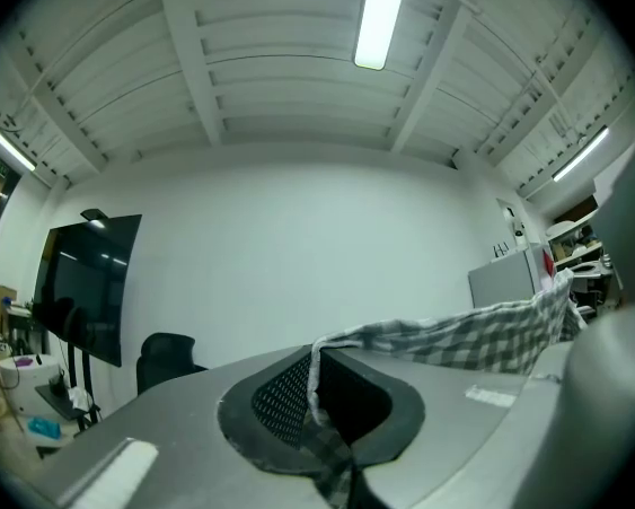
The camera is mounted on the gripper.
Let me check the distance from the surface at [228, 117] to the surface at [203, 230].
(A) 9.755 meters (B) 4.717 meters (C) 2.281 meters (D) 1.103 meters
(D)
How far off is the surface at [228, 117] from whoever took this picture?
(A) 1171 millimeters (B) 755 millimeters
(A)
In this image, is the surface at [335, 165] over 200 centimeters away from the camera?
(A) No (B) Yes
(A)
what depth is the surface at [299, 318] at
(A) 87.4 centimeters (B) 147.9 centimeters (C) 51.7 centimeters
(A)
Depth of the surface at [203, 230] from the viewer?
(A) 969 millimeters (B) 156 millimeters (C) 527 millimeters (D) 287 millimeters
(A)
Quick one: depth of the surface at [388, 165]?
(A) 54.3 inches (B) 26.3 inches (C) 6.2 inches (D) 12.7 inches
(A)
